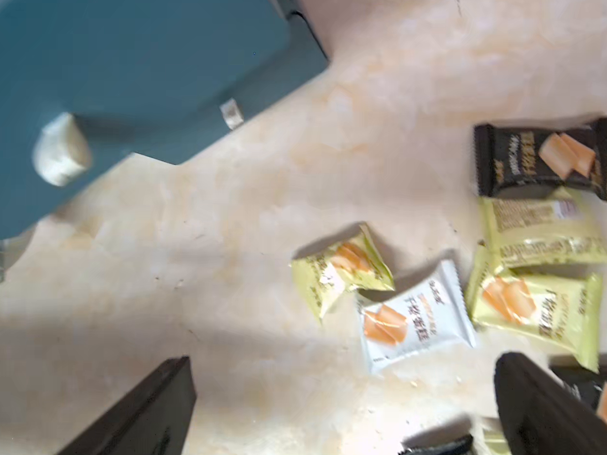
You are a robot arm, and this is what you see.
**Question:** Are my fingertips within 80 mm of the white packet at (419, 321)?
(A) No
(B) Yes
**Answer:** A

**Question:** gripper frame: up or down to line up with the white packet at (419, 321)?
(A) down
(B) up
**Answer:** A

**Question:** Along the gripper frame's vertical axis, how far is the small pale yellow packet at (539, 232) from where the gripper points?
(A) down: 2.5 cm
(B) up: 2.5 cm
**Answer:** A

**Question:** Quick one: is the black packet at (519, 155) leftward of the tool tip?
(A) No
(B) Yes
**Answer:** A

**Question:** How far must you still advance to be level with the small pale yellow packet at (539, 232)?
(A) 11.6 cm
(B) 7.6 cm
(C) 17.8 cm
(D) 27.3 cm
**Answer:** A

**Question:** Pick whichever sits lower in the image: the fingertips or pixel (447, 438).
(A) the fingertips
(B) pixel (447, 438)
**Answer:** B

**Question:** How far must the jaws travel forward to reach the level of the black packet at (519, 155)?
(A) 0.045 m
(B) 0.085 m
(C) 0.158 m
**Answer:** C

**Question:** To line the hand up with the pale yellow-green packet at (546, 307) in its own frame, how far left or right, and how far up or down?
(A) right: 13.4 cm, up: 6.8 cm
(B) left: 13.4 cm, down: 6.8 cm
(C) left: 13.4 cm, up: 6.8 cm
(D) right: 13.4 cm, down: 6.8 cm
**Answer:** D

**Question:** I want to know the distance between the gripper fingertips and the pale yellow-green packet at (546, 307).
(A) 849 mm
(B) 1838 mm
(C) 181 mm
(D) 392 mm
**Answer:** C

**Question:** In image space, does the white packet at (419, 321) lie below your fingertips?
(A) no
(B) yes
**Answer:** A

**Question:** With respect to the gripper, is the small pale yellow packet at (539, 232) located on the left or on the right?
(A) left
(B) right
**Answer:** B

